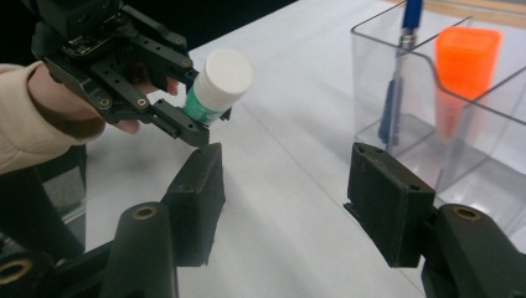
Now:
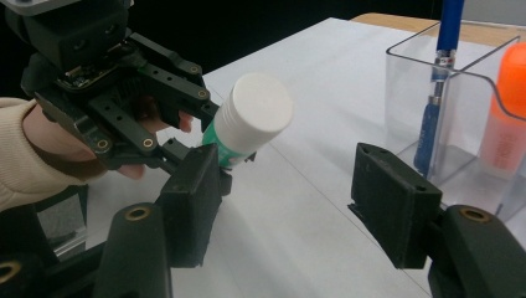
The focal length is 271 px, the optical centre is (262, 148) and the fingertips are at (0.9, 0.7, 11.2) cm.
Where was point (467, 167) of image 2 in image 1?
[428, 138]
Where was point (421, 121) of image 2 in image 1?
[385, 95]
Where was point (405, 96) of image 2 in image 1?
[370, 71]
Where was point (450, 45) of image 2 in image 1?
[414, 23]
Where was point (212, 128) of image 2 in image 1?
[193, 91]
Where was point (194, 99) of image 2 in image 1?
[179, 67]
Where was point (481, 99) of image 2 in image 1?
[428, 77]
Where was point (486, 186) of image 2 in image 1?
[440, 155]
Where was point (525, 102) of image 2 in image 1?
[458, 80]
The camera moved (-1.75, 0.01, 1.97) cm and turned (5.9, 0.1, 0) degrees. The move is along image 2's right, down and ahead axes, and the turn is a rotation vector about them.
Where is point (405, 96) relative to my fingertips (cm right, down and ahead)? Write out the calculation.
In image 1: (370, 71)
Lens distortion: small
Corrected for the turn = (370, 71) rotated by (-5.9, -0.1, 0) degrees = (367, 100)
Disparity in x = 367 − 405 = -38 px
Pixels from centre = 367 − 262 = 105 px
Depth = (focal length × move right − pixels from centre × move ahead) ÷ disparity = (271 × (-1.75) − 105 × 1.97) ÷ (-38) = (-474.25 − 206.85) ÷ (-38) = -681.1 ÷ (-38) = 17.9 cm
Right of the camera = (x − centre x) × depth ÷ focal length = (405 − 262) × 17.9 ÷ 271 = 9.4 cm
Down from the camera = (y − centre y) × depth ÷ focal length = (96 − 148) × 17.9 ÷ 271 = -3.4 cm
Offset = (right, down, depth) − fingertips = (9.4, -3.4, 17.9) − (0.9, 0.7, 11.2) = (8.5, -4.1, 6.7) cm
Would closing now pinch that exact spot? no
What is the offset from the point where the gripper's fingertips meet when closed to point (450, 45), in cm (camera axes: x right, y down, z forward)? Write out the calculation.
In image 1: (414, 23)
Lens distortion: small
Corrected for the turn = (414, 23) rotated by (-5.9, -0.1, 0) degrees = (407, 56)
Disparity in x = 407 − 450 = -43 px
Pixels from centre = 407 − 262 = 145 px
Depth = (focal length × move right − pixels from centre × move ahead) ÷ disparity = (271 × (-1.75) − 145 × 1.97) ÷ (-43) = (-474.25 − 285.65) ÷ (-43) = -759.9 ÷ (-43) = 17.7 cm
Right of the camera ≈ 12.5 cm
Down from the camera ≈ -6.8 cm
Offset = (right, down, depth) − fingertips = (12.5, -6.8, 17.7) − (0.9, 0.7, 11.2) = (11.6, -7.5, 6.5) cm
Would closing now pinch that exact spot? no
